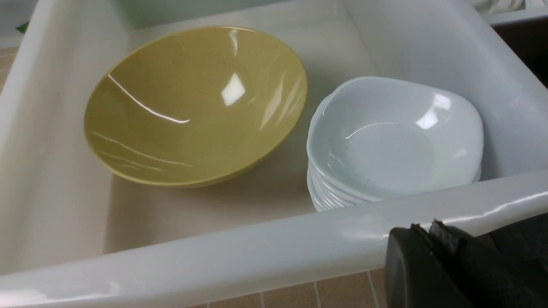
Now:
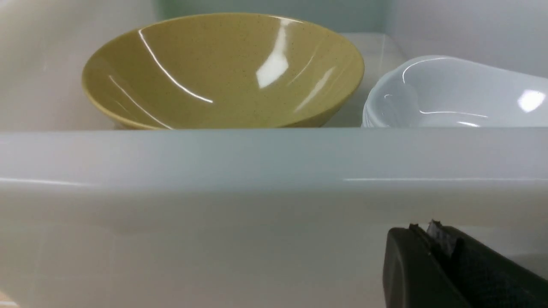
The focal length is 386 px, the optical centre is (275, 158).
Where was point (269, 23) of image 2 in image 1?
[225, 38]
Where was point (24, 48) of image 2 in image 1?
[40, 142]
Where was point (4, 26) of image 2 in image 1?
[23, 136]
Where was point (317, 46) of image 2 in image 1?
[268, 56]
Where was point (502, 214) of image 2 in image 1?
[373, 258]
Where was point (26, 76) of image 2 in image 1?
[49, 162]
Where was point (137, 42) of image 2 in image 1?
[116, 86]
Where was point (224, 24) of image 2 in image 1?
[184, 45]
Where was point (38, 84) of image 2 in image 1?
[58, 162]
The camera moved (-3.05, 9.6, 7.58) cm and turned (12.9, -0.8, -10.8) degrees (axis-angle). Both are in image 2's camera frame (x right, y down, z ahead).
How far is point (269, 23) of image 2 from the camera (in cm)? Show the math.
Match in image 1: (225, 38)
Lens distortion: small
With the camera's turn undone = (225, 38) rotated by (-12.9, 0.8, 10.8) degrees = (247, 122)
Parallax in y = 122 - 23 = 99 px
Pixels from centre = 122 - 158 = -36 px
Depth = (focal length × move down - pixels from centre × move ahead) / parallax = (386 × 9.6 - (-36) × 7.58) / 99 = (3705.6 - (-272.88)) / 99 = 3978.48 / 99 = 40.2 cm
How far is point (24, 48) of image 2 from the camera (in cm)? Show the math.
Match in image 1: (40, 142)
Lens distortion: small
With the camera's turn undone = (40, 142) rotated by (-12.9, 0.8, 10.8) degrees = (46, 185)
Parallax in y = 185 - 48 = 137 px
Pixels from centre = 185 - 158 = 27 px
Depth = (focal length × move down - pixels from centre × move ahead) / parallax = (386 × 9.6 - 27 × 7.58) / 137 = (3705.6 - 204.66) / 137 = 3500.94 / 137 = 25.6 cm
